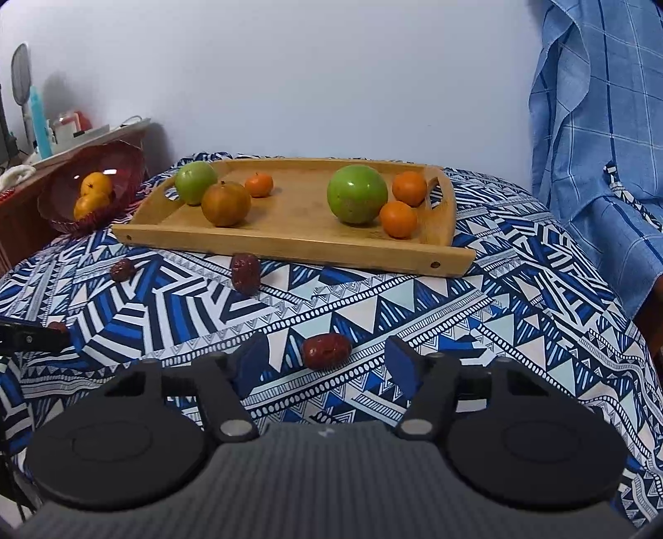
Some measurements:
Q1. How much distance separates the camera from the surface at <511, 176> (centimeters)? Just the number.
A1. 60

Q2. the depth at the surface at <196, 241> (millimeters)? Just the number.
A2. 279

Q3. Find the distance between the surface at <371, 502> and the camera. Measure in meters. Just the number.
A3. 0.04

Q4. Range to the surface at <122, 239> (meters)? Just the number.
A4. 0.31

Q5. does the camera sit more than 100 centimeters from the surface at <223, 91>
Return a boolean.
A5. False

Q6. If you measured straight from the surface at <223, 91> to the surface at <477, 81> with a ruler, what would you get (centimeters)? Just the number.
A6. 57

